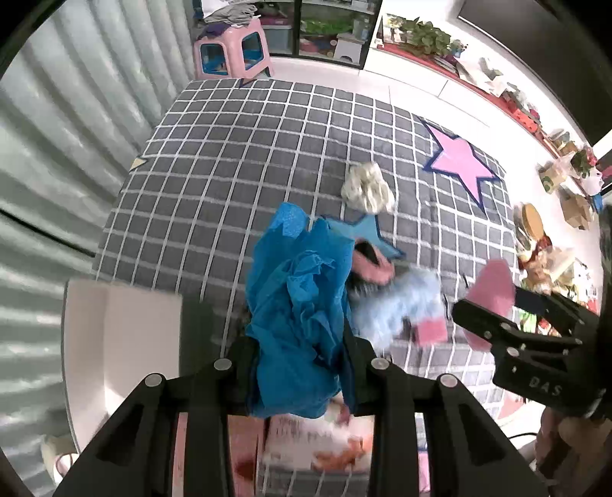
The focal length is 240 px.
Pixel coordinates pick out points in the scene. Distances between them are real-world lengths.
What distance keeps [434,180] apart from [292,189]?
261 millimetres

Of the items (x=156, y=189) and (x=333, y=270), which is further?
(x=156, y=189)

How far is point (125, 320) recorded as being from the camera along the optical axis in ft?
0.890

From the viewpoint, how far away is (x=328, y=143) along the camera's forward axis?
363 millimetres

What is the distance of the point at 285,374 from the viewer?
73 millimetres

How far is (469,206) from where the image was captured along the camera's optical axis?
0.353m

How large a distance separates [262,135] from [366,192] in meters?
0.208

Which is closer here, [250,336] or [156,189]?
[250,336]

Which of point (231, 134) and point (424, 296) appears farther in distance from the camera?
point (231, 134)

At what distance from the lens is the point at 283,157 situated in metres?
0.353

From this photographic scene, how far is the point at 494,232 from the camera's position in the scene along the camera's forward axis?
0.339 metres

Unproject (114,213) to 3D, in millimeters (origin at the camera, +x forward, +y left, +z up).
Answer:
(315, 328, 84)

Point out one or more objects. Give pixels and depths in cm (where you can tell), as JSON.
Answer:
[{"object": "white box", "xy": [122, 344], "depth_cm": 26.2}, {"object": "cream dotted cloth", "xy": [366, 186], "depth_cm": 29.4}, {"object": "crumpled blue cloth", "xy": [297, 298], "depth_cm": 8.8}, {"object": "grey checked mat", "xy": [229, 152], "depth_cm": 35.0}, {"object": "pink stool", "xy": [229, 53]}]

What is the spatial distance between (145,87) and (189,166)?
855mm

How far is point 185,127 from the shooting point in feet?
1.181

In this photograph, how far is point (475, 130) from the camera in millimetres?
1128

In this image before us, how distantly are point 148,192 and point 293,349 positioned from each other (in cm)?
38.2

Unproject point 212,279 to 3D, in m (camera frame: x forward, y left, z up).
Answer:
(0.302, 0.117, -0.026)
